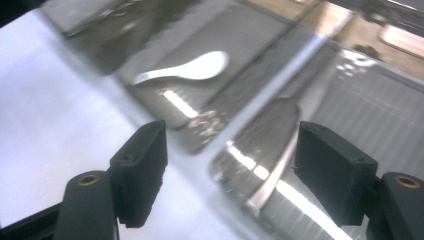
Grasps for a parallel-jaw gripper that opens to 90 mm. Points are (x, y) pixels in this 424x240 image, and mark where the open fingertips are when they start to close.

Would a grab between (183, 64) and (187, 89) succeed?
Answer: Yes

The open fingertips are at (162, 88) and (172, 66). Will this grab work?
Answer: Yes

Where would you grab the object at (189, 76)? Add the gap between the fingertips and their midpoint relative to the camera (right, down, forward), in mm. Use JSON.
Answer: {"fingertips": [[178, 87], [183, 62]], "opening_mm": 45, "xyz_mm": [-43, -64, 307]}

